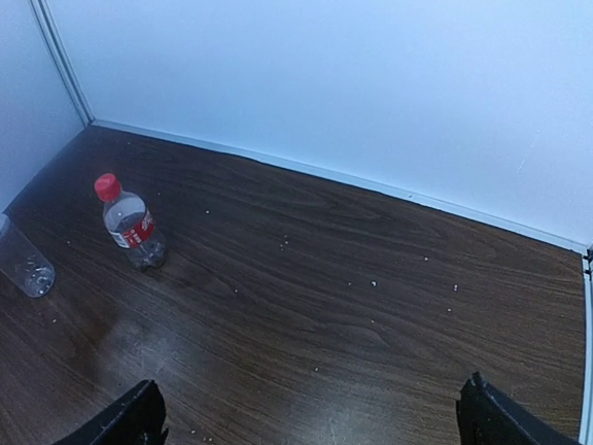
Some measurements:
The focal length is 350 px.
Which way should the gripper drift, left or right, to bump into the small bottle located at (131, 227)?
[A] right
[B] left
[B] left
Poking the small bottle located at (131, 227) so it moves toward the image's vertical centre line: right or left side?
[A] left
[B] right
[A] left
